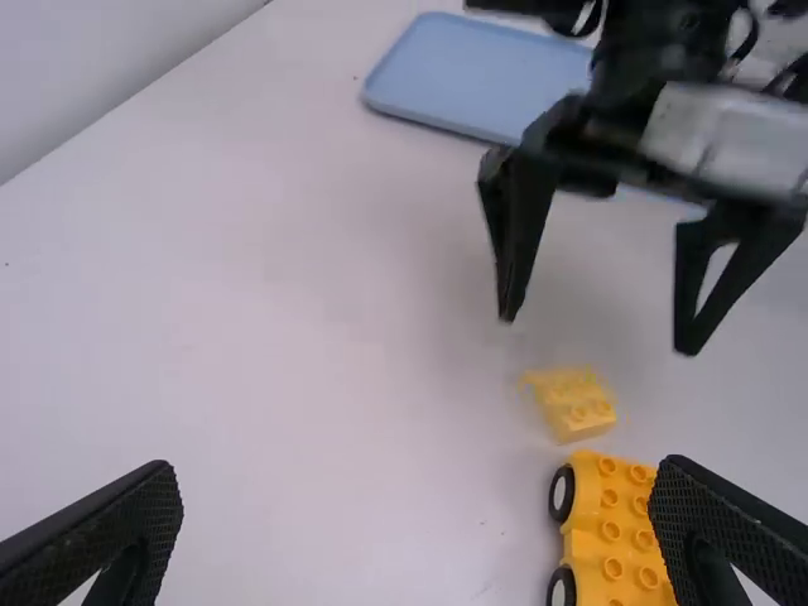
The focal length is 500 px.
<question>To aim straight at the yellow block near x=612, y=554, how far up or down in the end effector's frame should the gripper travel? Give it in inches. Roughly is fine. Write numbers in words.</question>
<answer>Five inches down.</answer>
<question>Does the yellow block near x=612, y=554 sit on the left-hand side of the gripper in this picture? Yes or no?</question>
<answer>No.</answer>
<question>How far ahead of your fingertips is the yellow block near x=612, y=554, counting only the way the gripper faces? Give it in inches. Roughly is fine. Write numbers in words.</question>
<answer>Three inches.</answer>
